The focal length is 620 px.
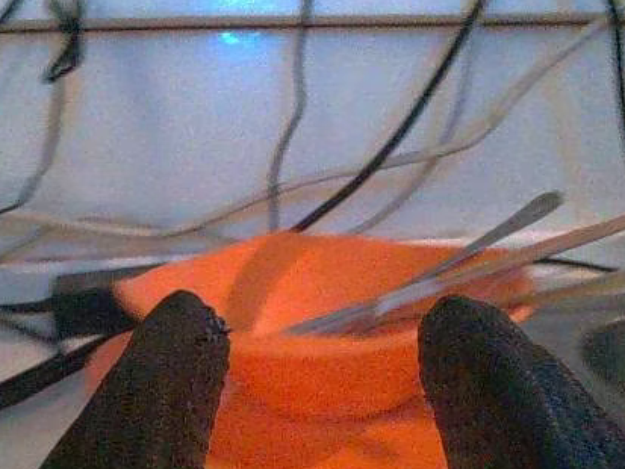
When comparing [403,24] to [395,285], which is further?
[403,24]

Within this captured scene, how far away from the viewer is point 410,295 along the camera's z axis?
31.1cm

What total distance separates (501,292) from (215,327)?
0.773 feet

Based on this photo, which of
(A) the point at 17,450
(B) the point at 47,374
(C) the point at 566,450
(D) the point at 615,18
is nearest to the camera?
(C) the point at 566,450

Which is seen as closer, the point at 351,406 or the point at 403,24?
the point at 351,406

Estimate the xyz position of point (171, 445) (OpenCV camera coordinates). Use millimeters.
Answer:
(-16, 24, 66)

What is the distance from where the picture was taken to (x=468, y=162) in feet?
1.606

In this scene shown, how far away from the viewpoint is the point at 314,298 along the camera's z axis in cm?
36.7

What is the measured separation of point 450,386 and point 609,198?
0.490 meters

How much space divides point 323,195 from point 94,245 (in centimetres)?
17.3

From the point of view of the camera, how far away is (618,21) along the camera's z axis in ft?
1.337

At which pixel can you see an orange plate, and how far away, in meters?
(342, 450), 0.249 meters

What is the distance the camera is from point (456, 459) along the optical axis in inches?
3.48

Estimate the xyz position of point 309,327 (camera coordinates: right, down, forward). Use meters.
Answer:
(-0.002, 0.047, 0.303)

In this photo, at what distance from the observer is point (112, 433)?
65 mm

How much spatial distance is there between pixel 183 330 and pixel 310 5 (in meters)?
0.385

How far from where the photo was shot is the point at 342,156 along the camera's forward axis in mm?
470

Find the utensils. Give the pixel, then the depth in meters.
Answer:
[465, 273], 0.318 meters

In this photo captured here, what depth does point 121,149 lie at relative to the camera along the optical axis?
442mm
